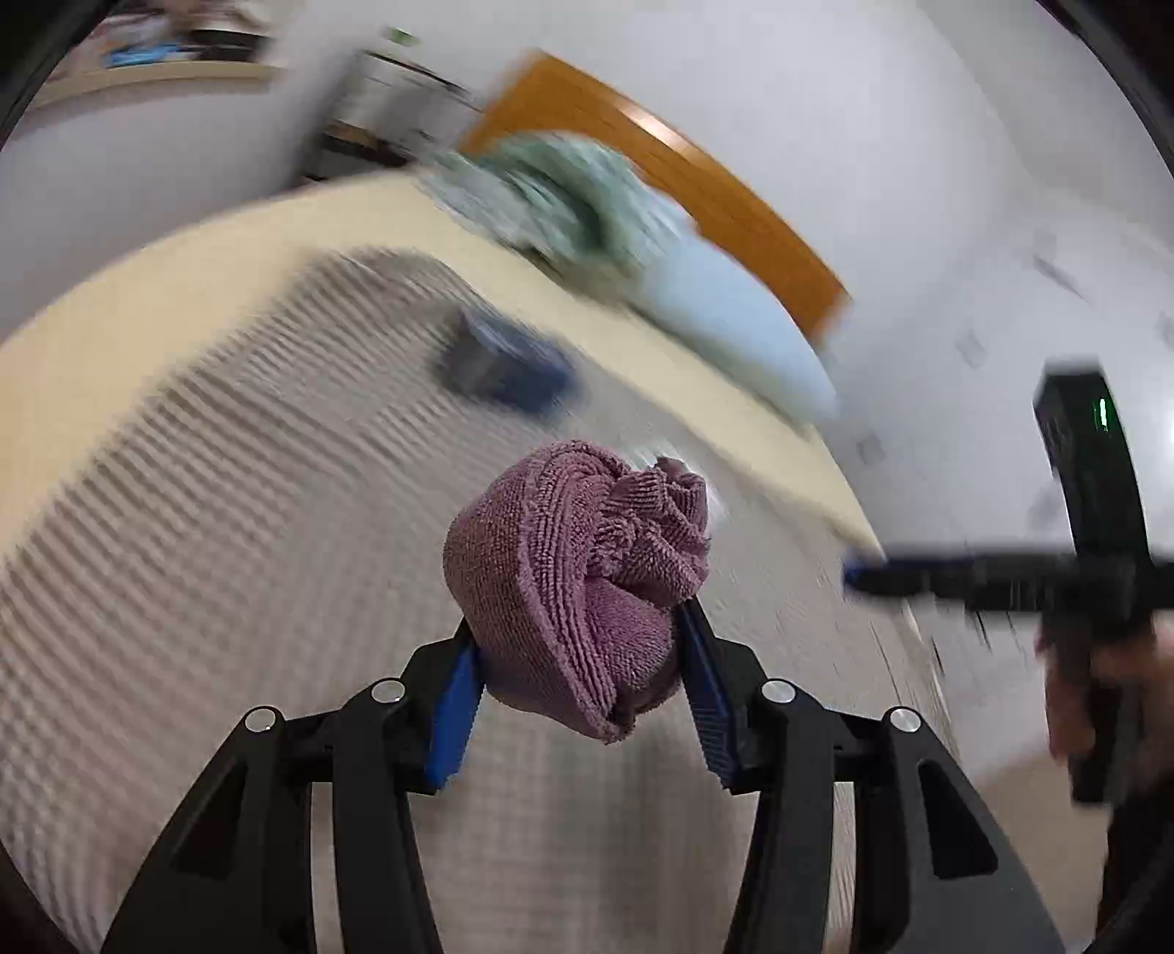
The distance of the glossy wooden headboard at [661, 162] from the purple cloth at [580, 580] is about 72 inches.
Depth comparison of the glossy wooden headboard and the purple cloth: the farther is the glossy wooden headboard.
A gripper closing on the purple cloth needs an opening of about 2 inches.
